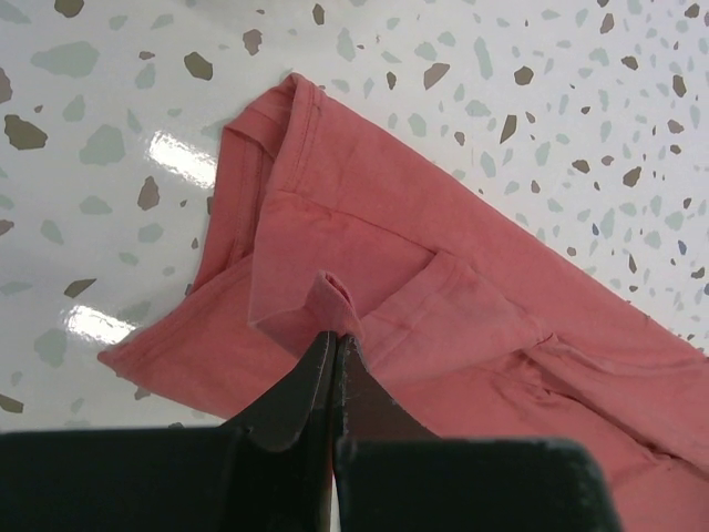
Say the depth of the point at (7, 163). (Unit: cm) Tell me briefly.
The depth is 24.2 centimeters.

The point at (411, 44): more than 80 centimeters from the lens or not? True or false?
False.

Give me the depth of the point at (587, 321). (Unit: cm) Tell me briefly.
35.9 centimeters, roughly.

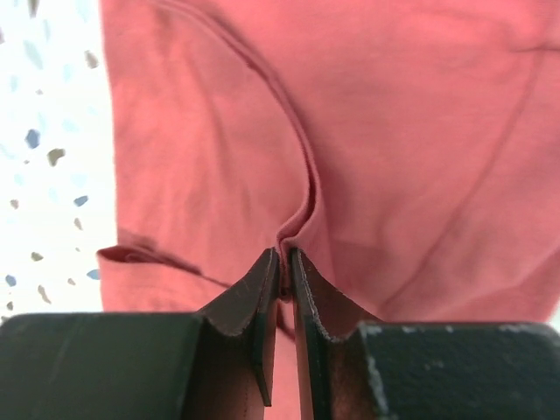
Say the depth of the point at (530, 235). (Unit: cm) Tell me briefly.
The depth is 12.6 centimeters.

The point at (532, 305): more than 10 centimeters from the lens or not? True or false?
True.

Give me the depth of the point at (251, 283). (Unit: cm) Tell me briefly.
10.4 centimeters, roughly.

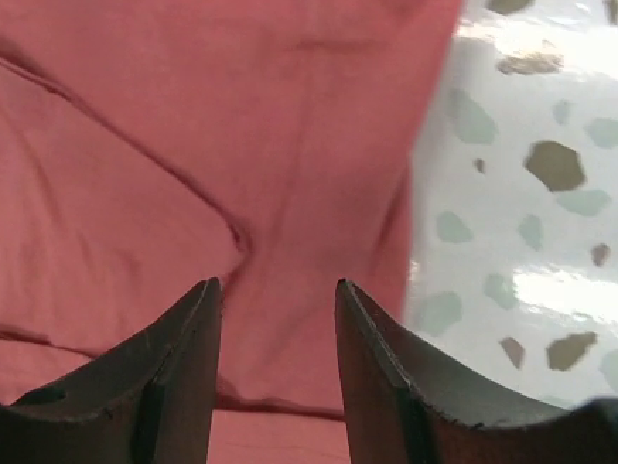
Say the depth of the point at (99, 351). (Unit: cm) Tell me briefly.
The depth is 25.4 centimeters.

The point at (157, 116): more than 9.9 centimeters from the lens or not? True or false?
True.

Give me the depth of the point at (566, 78). (Unit: cm) Tell me briefly.
19.0 centimeters, roughly.

